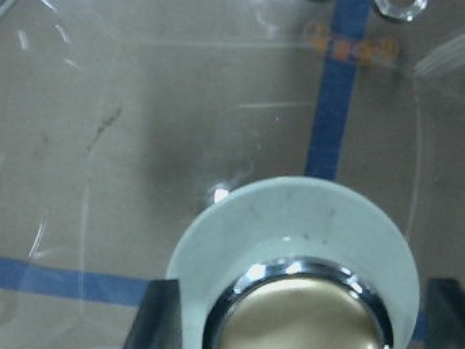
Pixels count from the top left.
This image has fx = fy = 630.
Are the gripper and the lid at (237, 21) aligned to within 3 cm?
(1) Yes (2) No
2
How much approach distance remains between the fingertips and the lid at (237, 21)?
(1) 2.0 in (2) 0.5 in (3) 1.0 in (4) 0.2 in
1
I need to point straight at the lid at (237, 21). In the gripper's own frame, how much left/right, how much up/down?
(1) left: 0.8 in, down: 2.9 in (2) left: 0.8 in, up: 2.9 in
2
